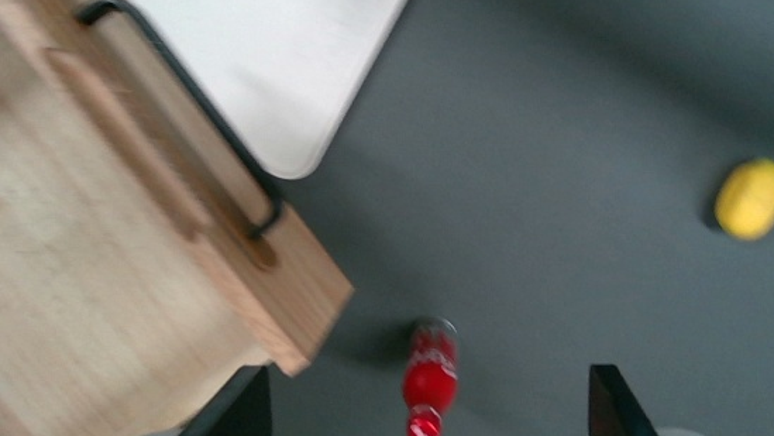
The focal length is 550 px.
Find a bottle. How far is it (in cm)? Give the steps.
Location: (430, 381)
Edge pixels: (402, 385), (457, 385)
Span in the image = 457 - 402 = 55 px
Real span ~ 5.2 cm
Distance from the camera = focal length * real span / span in the image = 550 * 5.2 / 55 = 52.0 cm
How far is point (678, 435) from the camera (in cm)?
62.3
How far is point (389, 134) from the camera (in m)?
0.587
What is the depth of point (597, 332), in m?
0.628
